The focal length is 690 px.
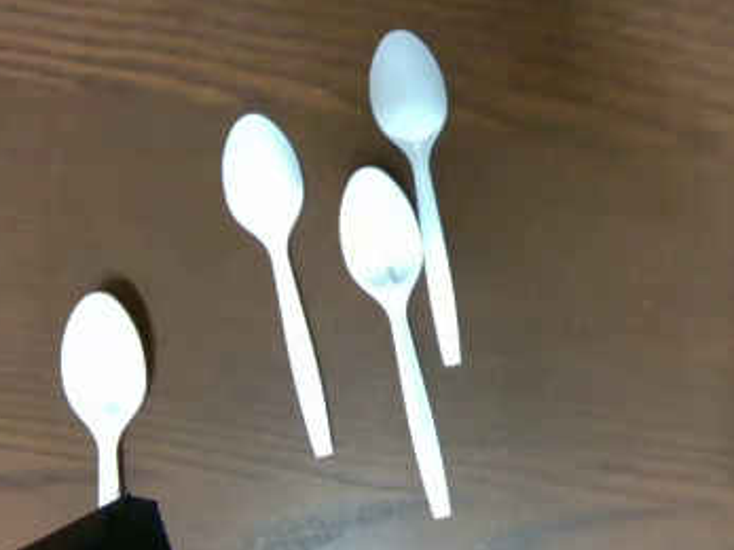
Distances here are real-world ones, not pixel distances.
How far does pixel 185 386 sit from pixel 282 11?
0.190 metres

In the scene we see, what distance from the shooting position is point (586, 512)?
0.316 m

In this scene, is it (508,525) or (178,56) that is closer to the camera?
(508,525)

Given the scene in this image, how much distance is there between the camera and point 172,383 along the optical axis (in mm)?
342

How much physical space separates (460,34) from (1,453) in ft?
0.976

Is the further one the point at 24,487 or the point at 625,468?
the point at 24,487

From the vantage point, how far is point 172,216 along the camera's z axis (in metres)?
0.351

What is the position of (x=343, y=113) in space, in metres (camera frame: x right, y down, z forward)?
(-0.010, -0.080, 0.349)

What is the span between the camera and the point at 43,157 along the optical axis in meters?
0.360

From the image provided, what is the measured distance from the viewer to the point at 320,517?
0.329m

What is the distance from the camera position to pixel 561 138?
13.28 inches

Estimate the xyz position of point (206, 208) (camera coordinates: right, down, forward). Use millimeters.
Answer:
(-76, -32, 350)

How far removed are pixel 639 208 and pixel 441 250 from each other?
0.336ft

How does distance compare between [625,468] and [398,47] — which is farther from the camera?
[398,47]

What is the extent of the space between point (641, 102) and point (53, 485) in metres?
0.339

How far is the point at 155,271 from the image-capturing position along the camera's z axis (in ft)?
1.145

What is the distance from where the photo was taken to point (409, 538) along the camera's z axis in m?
0.324

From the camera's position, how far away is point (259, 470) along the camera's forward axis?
33.4 centimetres

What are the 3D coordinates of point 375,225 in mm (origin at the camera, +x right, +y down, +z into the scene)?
(5, -24, 332)

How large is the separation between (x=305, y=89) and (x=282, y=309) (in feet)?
0.359

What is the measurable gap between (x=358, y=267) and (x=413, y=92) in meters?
0.090
